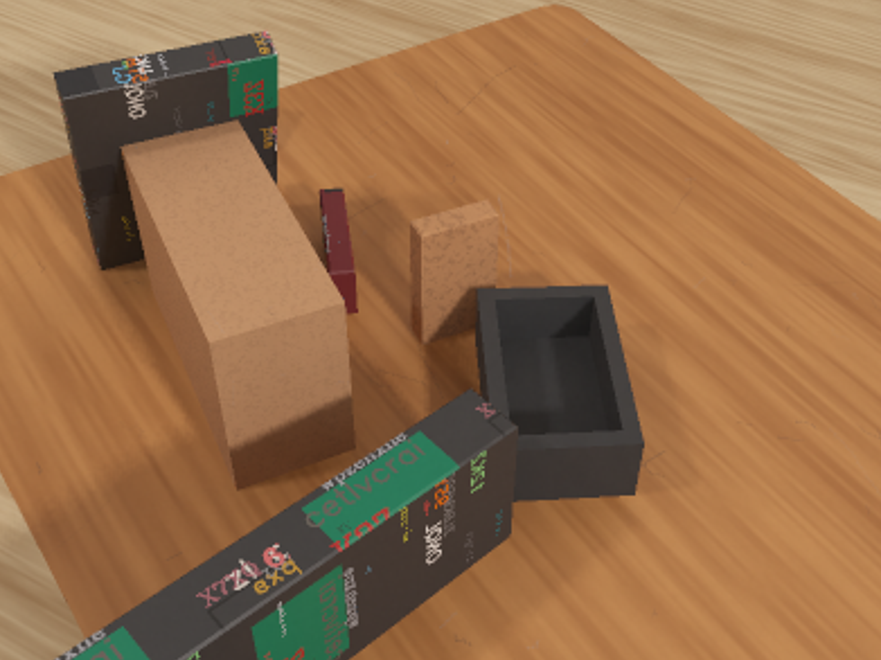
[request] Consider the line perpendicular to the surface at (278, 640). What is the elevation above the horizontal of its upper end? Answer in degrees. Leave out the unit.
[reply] 0
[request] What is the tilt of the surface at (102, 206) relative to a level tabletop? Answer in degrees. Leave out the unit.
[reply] 73
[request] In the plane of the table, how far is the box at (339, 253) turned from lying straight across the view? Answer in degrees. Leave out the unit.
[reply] 82
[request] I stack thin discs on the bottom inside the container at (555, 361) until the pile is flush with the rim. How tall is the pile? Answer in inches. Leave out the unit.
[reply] 0.8
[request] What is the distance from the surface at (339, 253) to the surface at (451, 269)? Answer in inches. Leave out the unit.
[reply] 1.9
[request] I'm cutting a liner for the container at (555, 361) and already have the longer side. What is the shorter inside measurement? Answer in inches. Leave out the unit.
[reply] 1.4
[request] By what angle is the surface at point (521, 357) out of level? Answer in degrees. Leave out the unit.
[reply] 0
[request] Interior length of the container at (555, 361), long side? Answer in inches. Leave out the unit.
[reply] 2.5
